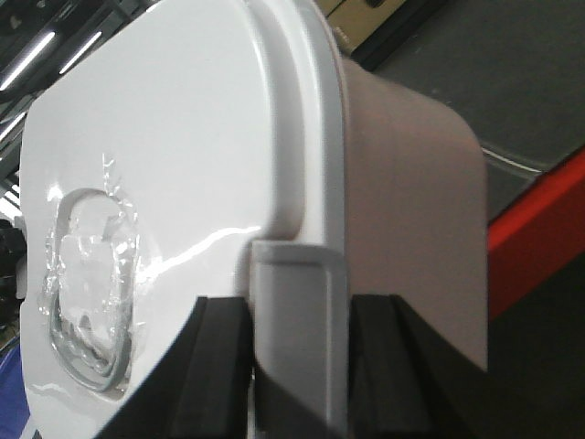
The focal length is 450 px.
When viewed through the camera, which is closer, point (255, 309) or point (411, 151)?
point (255, 309)

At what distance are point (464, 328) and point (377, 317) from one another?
0.280ft

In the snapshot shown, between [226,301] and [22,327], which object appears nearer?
[226,301]

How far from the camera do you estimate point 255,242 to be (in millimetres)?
111

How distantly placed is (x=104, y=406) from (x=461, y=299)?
5.51 inches

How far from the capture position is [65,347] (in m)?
0.191

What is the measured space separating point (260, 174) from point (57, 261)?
0.131 meters

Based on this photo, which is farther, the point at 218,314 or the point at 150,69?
the point at 150,69

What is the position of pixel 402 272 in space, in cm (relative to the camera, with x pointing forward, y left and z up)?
(13.9, -3.4, -2.1)

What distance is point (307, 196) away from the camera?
4.50 inches

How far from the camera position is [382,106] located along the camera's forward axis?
0.442 feet

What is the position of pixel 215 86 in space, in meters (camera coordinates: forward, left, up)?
(0.130, 0.022, 0.034)

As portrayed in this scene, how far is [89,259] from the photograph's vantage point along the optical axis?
0.178 meters

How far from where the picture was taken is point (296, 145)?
0.115 meters

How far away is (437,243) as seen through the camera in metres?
0.151

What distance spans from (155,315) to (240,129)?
6.8 centimetres

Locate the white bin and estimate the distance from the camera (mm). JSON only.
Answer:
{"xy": [184, 137], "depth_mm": 140}

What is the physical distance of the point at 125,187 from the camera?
161 millimetres
